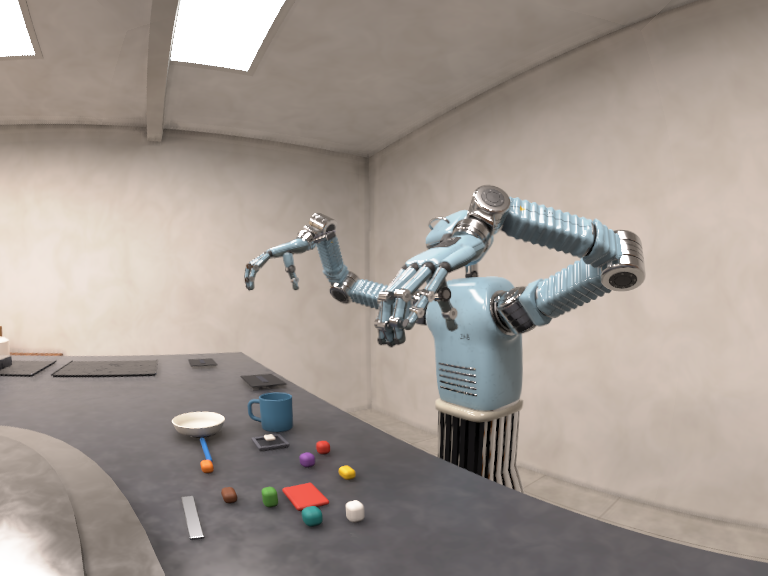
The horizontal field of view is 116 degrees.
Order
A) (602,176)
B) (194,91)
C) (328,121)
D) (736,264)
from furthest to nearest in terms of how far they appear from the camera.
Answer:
(328,121) → (194,91) → (602,176) → (736,264)

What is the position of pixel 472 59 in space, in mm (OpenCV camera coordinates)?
(644, -1662, 2375)

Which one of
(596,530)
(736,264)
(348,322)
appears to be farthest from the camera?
(348,322)

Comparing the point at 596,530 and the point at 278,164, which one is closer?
the point at 596,530

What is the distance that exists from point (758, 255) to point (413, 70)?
2.580 m

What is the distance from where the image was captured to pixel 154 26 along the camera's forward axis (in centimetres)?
155.1

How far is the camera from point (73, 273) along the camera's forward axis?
2.666 m

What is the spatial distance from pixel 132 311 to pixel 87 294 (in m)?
0.481

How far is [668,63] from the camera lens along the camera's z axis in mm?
1527

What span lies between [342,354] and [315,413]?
3.133m

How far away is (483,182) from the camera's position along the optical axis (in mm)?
2899

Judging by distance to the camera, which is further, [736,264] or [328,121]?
[328,121]

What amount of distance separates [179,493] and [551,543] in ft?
1.915

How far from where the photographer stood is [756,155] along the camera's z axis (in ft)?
3.891

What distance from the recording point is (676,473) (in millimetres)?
1530

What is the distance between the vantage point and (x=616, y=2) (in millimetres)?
1512

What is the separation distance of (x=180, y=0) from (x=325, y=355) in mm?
3512

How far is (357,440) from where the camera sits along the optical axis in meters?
0.841

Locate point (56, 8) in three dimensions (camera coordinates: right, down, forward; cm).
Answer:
(-195.2, -166.6, 120.7)

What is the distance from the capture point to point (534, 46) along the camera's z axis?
6.987ft

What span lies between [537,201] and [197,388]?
235.0cm

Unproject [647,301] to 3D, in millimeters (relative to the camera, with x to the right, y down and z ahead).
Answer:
(1495, 77, 1802)

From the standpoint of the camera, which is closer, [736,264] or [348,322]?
[736,264]
